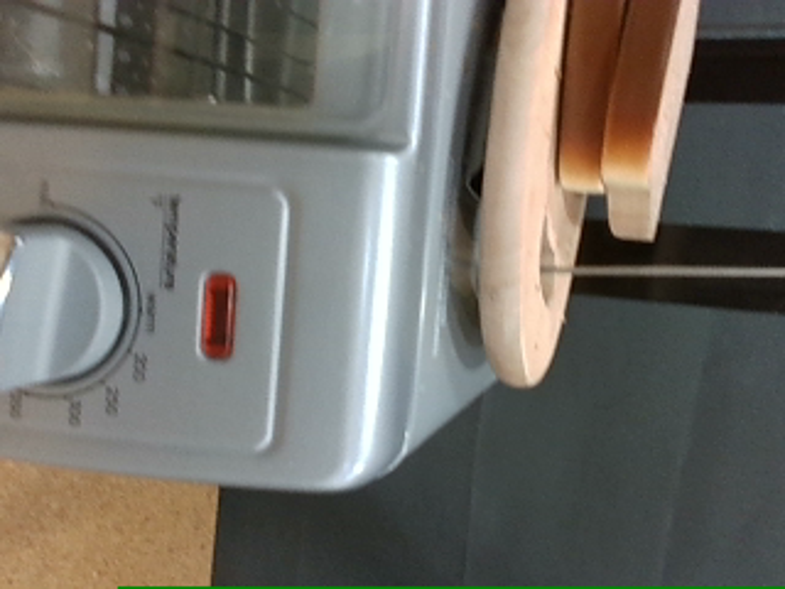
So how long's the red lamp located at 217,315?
1.9 centimetres
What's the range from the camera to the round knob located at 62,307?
15.7 centimetres
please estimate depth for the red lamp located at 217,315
16.3 centimetres
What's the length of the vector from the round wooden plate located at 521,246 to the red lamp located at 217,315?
7.1 centimetres
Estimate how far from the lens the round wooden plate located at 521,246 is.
17.4 centimetres
